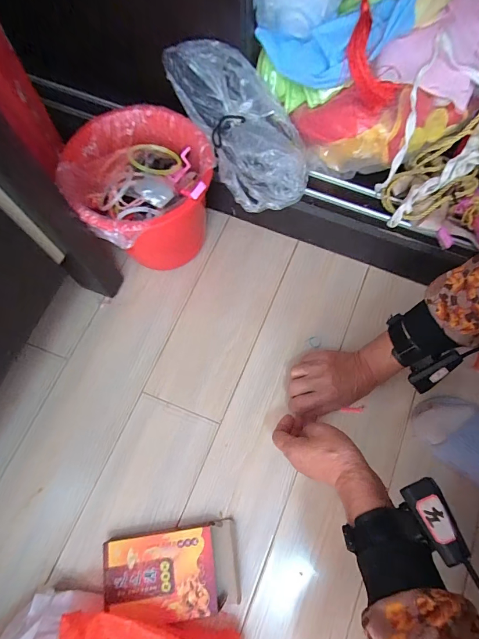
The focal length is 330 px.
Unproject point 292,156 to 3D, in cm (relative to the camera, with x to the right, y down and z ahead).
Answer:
(7.5, -21.3, 48.3)

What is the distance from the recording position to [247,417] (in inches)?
19.15

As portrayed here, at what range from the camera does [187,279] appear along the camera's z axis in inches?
22.85

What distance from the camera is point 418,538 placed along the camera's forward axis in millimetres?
262

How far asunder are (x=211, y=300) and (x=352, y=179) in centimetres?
28.4

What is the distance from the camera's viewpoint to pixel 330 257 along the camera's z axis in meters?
0.592

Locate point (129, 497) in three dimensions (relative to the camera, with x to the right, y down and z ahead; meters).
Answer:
(-0.157, 0.258, 0.456)

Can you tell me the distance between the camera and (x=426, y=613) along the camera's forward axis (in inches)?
8.24

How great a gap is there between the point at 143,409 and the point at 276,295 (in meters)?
0.285

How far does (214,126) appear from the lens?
1.672ft

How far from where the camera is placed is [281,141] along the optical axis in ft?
1.587

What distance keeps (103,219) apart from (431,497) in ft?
1.540

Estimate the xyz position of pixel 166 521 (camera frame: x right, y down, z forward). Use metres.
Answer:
(-0.102, 0.285, 0.436)

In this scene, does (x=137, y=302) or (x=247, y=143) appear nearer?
(x=247, y=143)

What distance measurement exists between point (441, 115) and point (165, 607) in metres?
0.710

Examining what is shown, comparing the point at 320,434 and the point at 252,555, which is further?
the point at 252,555

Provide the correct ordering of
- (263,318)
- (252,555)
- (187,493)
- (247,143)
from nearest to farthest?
(252,555) → (187,493) → (247,143) → (263,318)

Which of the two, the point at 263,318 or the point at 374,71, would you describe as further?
the point at 263,318

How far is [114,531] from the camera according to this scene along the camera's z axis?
1.418 ft

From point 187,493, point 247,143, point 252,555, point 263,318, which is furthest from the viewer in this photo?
point 263,318

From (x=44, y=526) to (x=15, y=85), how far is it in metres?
0.578

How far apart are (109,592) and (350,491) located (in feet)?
1.097

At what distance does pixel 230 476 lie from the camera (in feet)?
1.498
